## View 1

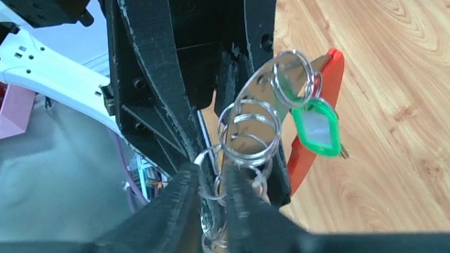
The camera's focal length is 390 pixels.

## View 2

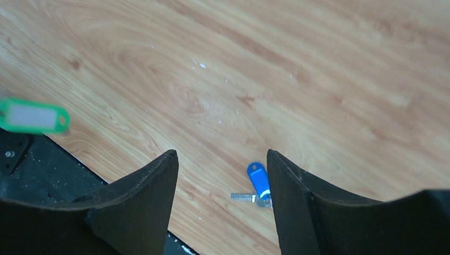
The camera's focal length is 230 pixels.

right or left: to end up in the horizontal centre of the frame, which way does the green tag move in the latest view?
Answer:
right
